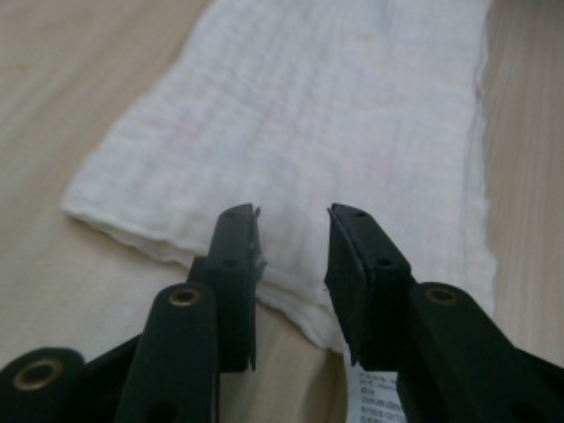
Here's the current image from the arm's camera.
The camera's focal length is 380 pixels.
So how far away from us is the surface at 16,215 in this picture? I need it in centimeters. A rough figure will do. Return JSON.
Answer:
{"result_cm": 11}
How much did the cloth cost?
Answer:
I can't tell from the photo.
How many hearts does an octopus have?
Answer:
Three hearts.
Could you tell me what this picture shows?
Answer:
A black two-fingered gripper is positioned over a folded white cloth with a printed tag, lying on a light wood-grain surface.
The white printed care label @ 371,395 or the surface at 230,34: which one is nearer the camera? Return JSON.
Answer:
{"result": "white printed care label @ 371,395"}
hey which is further back, the surface at 50,319 or the surface at 155,173
Return JSON.
Answer:
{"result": "surface at 155,173"}
